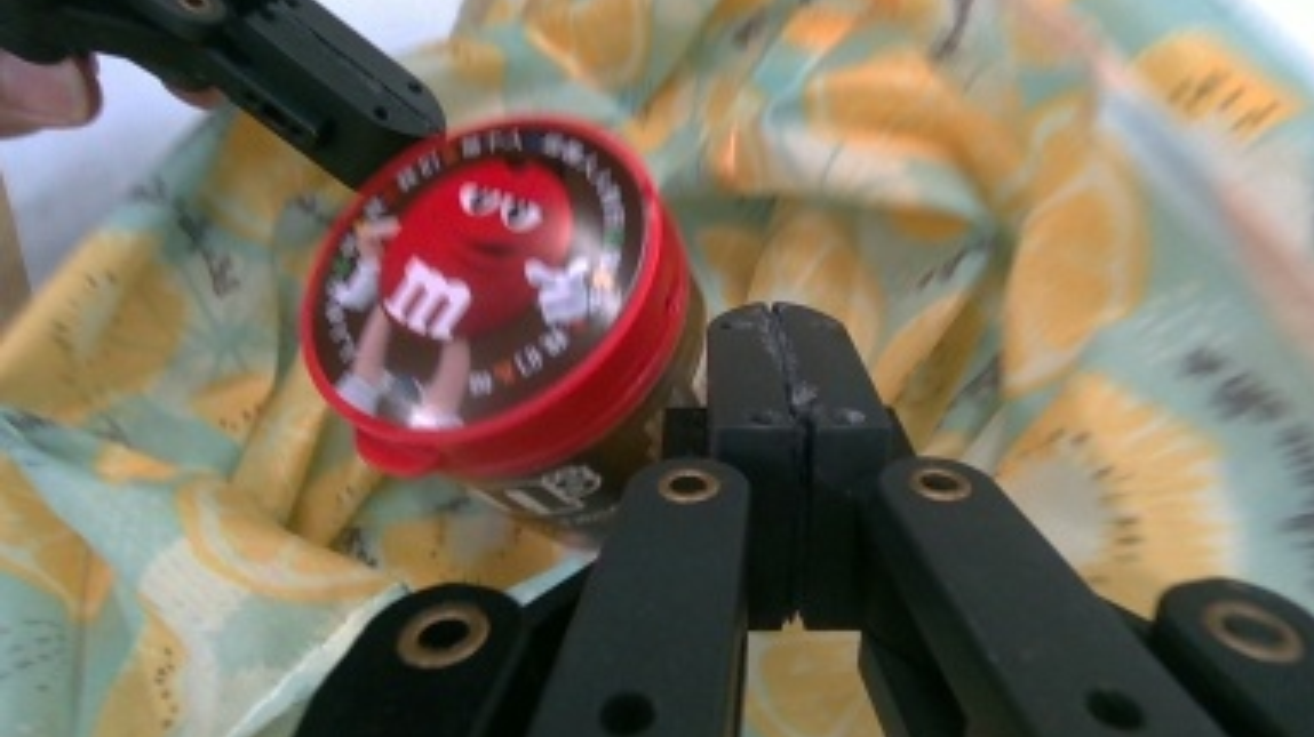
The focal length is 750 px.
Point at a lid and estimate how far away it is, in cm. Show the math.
Pixel: (499, 303)
Opposite edges: (319, 389), (662, 217)
Size in pixels = √((662 − 319)² + (389 − 217)²) = 384 px
Real size ≈ 5.9 cm
Distance from the camera = focal length × real size ÷ size in pixels = 750 × 5.9 ÷ 384 = 11.5 cm
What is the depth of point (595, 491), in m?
0.120
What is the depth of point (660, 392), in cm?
10.8
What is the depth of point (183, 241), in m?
0.172
